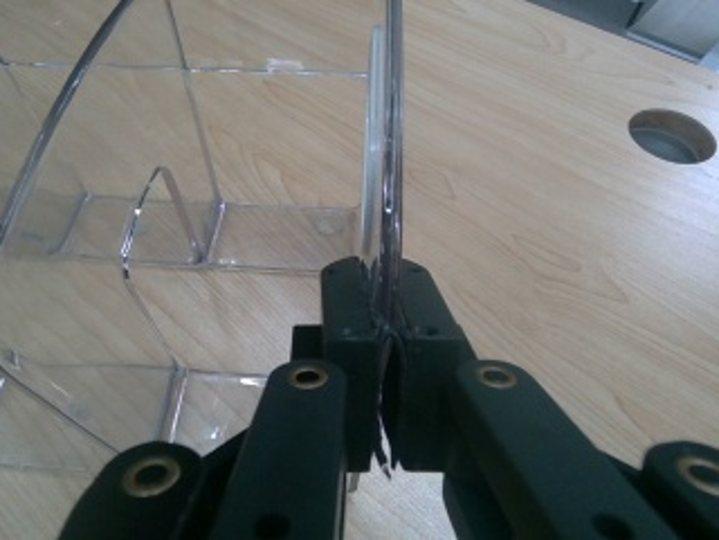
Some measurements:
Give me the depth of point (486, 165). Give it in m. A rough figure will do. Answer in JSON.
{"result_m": 0.29}
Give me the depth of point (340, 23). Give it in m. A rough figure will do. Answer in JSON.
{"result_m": 0.37}
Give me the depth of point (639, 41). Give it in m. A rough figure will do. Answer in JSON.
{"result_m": 1.43}
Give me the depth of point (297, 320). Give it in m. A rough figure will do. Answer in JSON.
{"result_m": 0.23}
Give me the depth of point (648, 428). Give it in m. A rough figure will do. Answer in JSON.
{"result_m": 0.21}
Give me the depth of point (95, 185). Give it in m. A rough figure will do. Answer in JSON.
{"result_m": 0.27}
